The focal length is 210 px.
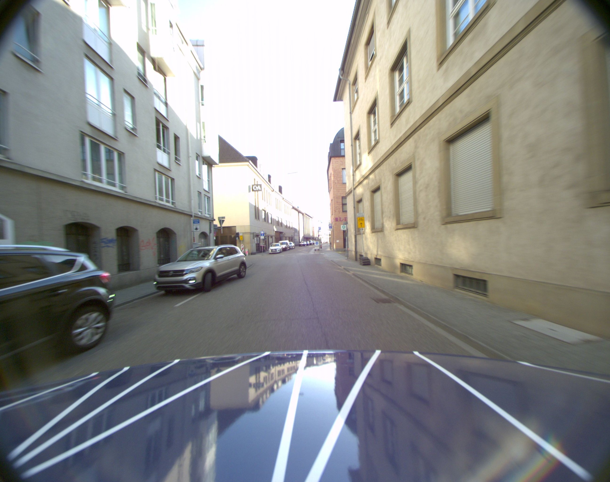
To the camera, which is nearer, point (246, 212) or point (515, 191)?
point (515, 191)

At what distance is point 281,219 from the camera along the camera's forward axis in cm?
4939

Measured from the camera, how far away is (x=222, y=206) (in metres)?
28.5

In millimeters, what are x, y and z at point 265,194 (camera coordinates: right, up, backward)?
(-7147, 8461, -37423)

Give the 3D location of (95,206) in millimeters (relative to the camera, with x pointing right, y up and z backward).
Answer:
(-6955, 1209, -7062)

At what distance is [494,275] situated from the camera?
14.4ft

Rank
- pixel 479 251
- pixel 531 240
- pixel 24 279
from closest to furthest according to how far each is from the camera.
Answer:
pixel 24 279 → pixel 531 240 → pixel 479 251

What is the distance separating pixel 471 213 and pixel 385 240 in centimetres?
467

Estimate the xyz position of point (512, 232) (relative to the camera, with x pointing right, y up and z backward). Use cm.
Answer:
(385, 21, -399)

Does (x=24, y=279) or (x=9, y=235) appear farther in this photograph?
(x=9, y=235)

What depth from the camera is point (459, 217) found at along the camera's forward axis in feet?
17.8

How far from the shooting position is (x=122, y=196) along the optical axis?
26.6 feet

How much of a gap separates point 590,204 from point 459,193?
266cm

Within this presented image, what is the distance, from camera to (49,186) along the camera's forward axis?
5.74m

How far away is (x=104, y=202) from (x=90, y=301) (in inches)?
223

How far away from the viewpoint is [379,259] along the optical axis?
34.5 ft

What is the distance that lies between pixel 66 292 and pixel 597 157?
7706 millimetres

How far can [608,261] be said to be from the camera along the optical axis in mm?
2800

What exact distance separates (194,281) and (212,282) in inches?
35.7

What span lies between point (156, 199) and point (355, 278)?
995 cm

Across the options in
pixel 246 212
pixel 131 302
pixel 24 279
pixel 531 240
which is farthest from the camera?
pixel 246 212

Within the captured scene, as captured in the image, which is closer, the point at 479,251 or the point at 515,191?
the point at 515,191

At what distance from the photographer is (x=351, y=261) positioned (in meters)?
15.2
